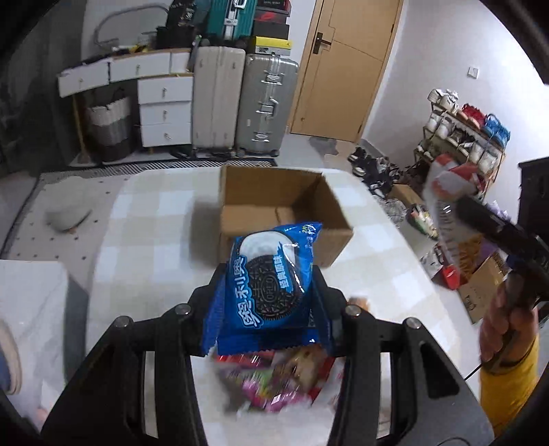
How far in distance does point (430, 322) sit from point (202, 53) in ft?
5.61

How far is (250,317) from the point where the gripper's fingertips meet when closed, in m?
0.04

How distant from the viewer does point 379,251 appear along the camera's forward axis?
0.47 m

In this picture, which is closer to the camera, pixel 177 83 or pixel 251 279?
pixel 251 279

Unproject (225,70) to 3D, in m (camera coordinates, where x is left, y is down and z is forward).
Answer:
(0.320, -1.018, 1.144)

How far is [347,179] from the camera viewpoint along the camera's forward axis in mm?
713

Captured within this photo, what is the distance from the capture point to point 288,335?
0.10 m

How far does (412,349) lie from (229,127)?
1.66m

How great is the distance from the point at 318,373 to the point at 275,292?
0.25 meters

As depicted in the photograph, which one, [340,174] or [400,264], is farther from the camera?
[340,174]

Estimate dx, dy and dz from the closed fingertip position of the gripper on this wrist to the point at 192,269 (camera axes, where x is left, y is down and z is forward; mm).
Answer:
(142, 53, 219)

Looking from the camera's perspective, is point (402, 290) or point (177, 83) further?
point (177, 83)

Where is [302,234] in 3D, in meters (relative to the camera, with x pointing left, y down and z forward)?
(-0.017, 0.008, 0.121)

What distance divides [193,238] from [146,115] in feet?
4.61

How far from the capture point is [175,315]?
0.07m

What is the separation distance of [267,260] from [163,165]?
172.0 centimetres

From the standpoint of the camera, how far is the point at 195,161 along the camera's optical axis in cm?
160.0

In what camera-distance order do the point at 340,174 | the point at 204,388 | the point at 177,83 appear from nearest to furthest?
the point at 204,388
the point at 340,174
the point at 177,83

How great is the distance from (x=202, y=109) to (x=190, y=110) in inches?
3.78

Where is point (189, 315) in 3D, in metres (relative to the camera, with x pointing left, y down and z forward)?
(0.030, 0.035, 0.068)

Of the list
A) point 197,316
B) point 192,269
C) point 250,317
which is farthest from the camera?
point 192,269

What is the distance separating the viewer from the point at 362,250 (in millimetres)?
468

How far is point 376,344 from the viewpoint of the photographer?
0.05 m

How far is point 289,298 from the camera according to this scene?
0.10 meters

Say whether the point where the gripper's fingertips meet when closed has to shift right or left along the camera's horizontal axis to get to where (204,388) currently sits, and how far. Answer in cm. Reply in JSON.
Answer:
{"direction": "left", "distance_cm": 9.2}

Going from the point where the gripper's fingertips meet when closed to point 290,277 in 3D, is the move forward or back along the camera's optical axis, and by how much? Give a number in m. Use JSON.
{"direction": "back", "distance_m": 0.026}

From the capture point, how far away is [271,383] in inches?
8.68
